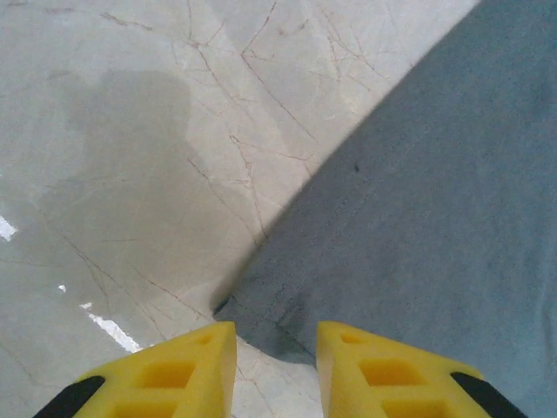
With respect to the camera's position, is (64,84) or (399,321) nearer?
(64,84)

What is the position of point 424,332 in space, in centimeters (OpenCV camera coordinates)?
(6.6, 5.4, 15.0)

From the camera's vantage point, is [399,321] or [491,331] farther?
[491,331]

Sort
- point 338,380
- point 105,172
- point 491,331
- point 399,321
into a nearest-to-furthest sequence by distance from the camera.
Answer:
point 338,380 → point 105,172 → point 399,321 → point 491,331

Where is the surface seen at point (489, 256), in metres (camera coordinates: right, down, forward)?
(0.099, 0.022, 0.156)

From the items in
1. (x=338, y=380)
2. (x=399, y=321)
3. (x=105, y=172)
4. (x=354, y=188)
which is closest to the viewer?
(x=338, y=380)

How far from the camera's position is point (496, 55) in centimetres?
12.8

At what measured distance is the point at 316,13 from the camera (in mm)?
102

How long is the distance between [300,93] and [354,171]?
0.032m

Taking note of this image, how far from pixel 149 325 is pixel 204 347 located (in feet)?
0.136

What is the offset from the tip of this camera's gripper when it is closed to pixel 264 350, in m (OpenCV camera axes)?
(-0.006, 0.017, 0.031)

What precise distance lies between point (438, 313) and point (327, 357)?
0.094 meters

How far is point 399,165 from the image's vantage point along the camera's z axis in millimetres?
125

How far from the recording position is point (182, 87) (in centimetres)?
9.4

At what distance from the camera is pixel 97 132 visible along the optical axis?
0.293 feet

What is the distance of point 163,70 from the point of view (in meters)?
0.091

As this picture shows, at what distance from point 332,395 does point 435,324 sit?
97 millimetres

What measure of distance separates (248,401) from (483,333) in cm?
11.9

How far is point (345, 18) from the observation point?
10.6 cm

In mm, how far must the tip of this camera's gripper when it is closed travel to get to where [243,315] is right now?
26

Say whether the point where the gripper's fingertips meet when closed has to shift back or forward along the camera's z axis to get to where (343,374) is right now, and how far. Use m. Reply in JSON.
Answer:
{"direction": "back", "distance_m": 0.029}

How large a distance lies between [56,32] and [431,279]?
0.153 metres

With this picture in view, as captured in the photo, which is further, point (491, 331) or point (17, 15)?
point (491, 331)

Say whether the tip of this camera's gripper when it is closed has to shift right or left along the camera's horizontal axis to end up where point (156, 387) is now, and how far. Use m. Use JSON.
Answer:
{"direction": "left", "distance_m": 0.027}

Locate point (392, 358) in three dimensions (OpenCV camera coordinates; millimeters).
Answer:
(24, 31, 70)

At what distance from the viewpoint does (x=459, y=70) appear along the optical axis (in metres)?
0.124

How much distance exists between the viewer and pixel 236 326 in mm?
116
